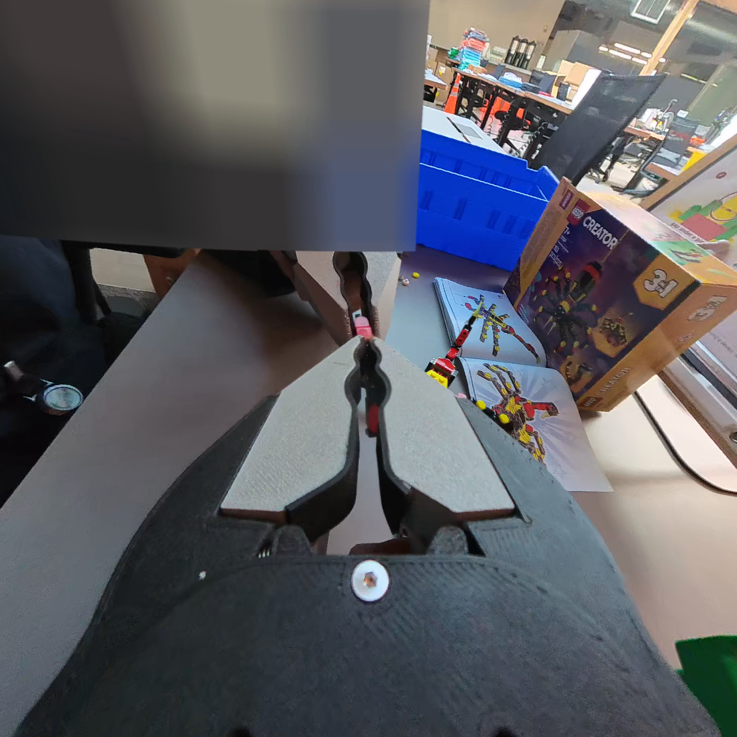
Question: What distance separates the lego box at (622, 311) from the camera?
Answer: 0.244m

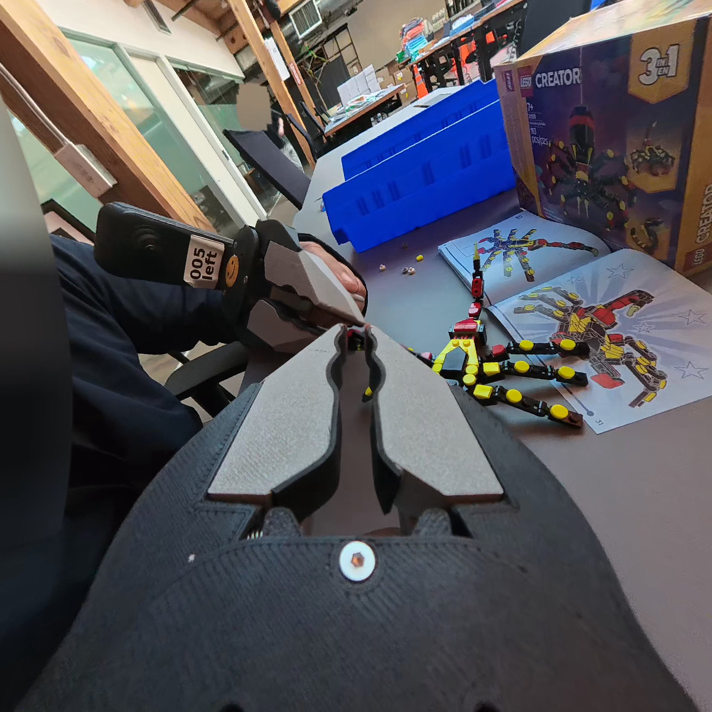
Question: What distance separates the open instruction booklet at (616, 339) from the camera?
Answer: 0.190m

